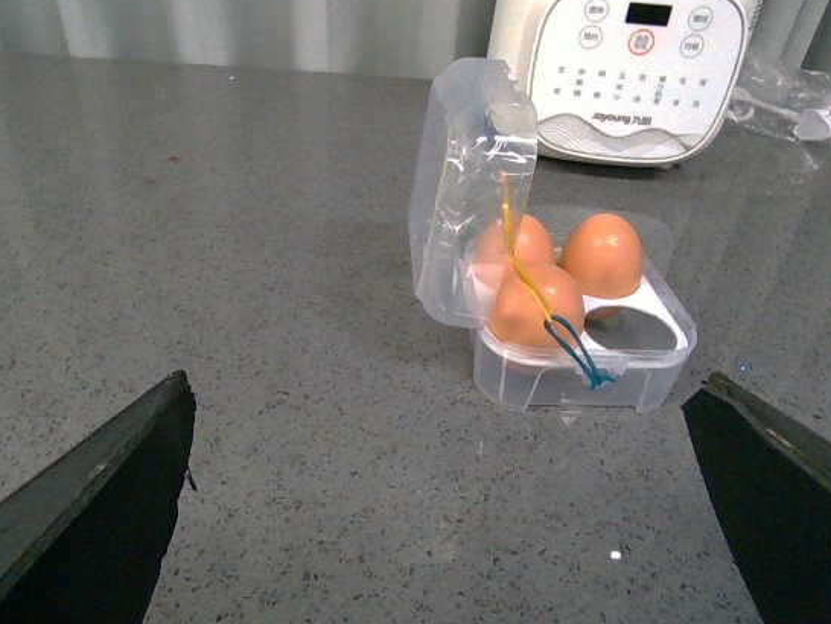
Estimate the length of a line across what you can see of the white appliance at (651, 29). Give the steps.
Real span ≈ 19.6 cm
Edges: (492, 29), (752, 29)
Span in pixels = 752 − 492 = 260 px
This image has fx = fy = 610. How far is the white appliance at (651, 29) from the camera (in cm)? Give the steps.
Depth = focal length × real span / span in pixels = 610 × 19.6 / 260 = 46.0 cm
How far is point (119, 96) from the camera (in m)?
0.633
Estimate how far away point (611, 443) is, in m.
0.264
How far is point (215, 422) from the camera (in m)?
0.261
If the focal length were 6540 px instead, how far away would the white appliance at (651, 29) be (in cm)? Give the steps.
Depth = focal length × real span / span in pixels = 6540 × 19.6 / 260 = 493.0 cm
